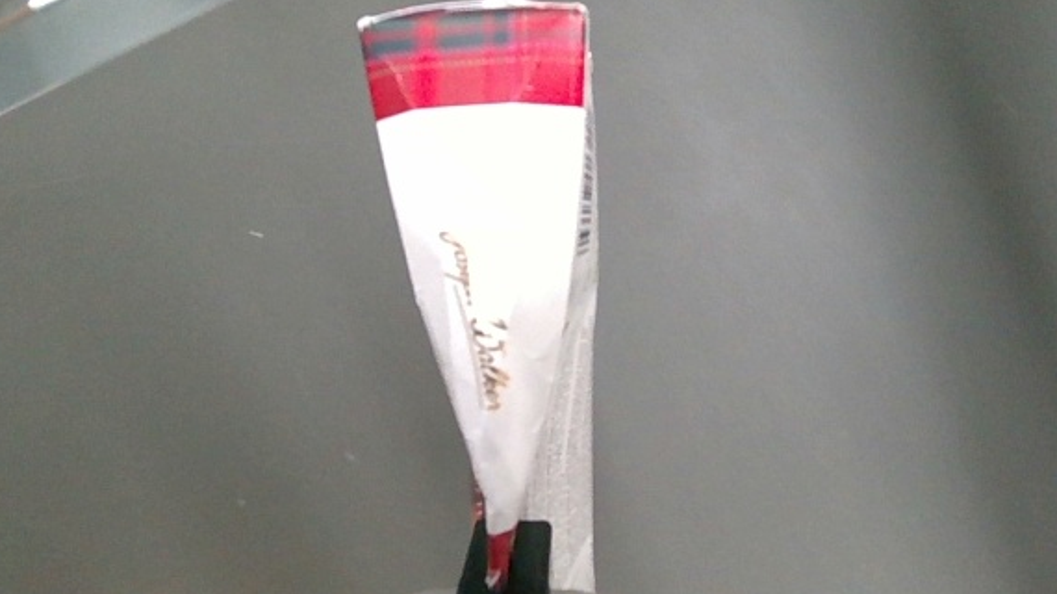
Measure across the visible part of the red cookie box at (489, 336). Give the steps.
Physical size ≈ 10.6 cm
Endpoints: (472, 0), (502, 573)
Size in pixels = √((502 - 472)² + (573 - 0)²) = 574 px
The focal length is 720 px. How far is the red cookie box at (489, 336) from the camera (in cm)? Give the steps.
Distance from the camera = focal length × physical size / size in pixels = 720 × 10.6 / 574 = 13.3 cm
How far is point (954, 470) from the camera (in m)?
0.553
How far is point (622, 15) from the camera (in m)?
0.550
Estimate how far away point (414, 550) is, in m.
0.618
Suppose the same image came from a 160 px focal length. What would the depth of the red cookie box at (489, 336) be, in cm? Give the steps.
Distance from the camera = focal length × physical size / size in pixels = 160 × 10.6 / 574 = 3.0 cm
